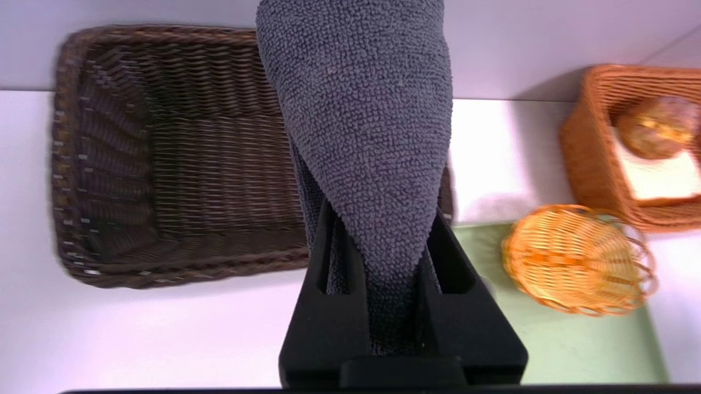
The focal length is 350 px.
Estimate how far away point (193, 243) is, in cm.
31.1
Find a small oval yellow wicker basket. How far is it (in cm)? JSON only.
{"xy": [578, 263], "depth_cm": 41.2}
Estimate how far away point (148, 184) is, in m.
0.337
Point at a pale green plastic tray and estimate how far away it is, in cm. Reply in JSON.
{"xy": [585, 349], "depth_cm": 40.2}
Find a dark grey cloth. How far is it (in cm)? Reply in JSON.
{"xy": [354, 52], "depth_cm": 9.2}
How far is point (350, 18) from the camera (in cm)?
9.3
